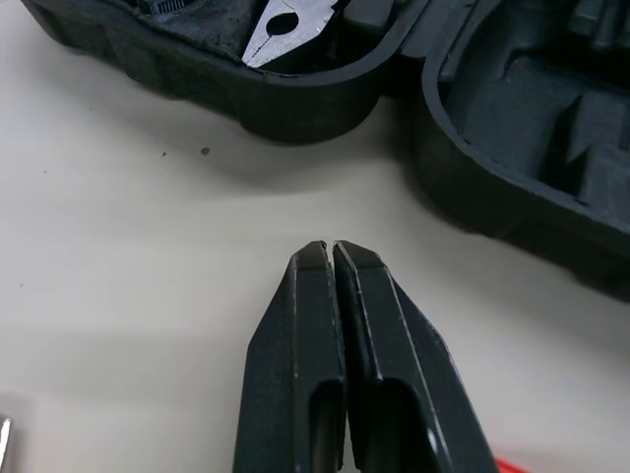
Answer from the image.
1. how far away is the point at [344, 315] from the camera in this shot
6.9 cm
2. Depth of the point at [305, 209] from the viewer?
11.8 cm
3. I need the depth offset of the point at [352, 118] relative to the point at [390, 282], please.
5.3 cm
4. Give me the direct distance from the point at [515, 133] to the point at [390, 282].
8.0 cm
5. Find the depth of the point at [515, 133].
12.0 cm
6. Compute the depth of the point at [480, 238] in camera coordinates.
11.3 cm
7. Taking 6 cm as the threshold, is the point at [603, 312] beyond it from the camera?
Yes
